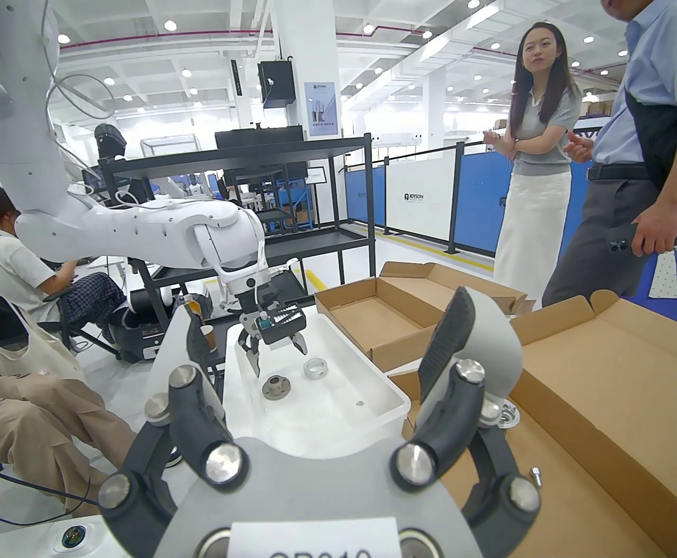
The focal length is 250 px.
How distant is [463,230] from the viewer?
2.823 m

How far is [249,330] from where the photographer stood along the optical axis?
1.417 feet

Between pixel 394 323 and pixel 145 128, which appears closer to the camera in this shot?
pixel 394 323

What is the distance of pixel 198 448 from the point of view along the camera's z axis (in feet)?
0.205

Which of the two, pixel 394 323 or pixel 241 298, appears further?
pixel 394 323

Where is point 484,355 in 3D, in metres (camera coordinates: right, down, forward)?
(0.049, 0.024, 0.077)

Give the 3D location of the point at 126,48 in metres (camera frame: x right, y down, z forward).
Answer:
(-2.487, -2.905, 2.806)

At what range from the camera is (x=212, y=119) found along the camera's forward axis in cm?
480.3

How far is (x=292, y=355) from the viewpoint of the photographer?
56.5cm

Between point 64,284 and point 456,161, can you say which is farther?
point 456,161

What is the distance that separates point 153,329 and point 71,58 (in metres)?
3.961

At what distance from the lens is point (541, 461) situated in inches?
11.92

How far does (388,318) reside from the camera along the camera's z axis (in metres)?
0.669

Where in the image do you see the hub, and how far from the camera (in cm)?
[278, 386], 47.8 cm

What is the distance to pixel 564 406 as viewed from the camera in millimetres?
310

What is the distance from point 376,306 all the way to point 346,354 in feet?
0.927

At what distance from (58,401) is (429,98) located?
5.436m

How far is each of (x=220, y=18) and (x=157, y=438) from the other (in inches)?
180.29
